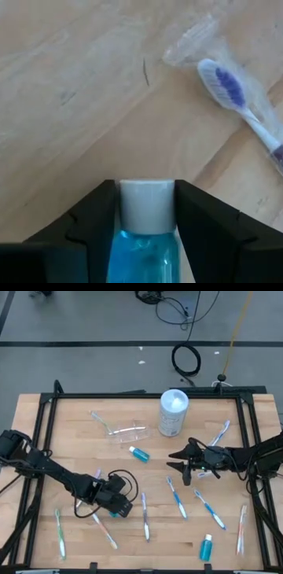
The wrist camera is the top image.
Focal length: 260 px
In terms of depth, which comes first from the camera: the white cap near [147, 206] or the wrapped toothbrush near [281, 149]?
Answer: white cap
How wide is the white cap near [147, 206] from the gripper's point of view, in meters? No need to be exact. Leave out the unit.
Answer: 0.02
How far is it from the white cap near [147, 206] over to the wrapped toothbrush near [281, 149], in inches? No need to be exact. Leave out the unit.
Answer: 3
